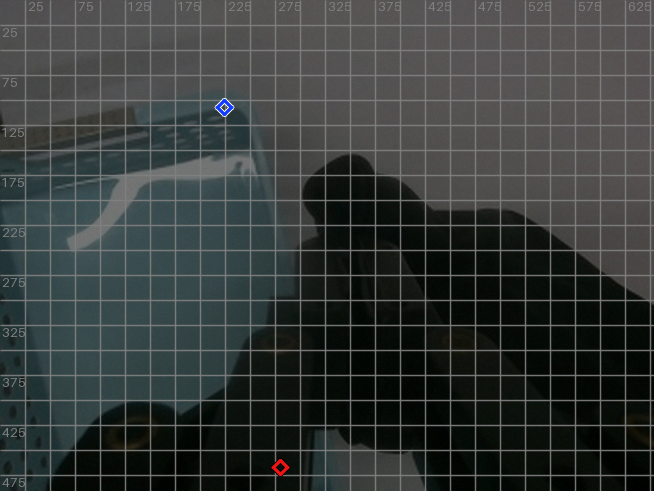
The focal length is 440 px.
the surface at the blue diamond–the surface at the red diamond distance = 22.2 centimetres.
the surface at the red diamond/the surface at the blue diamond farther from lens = The surface at the blue diamond.
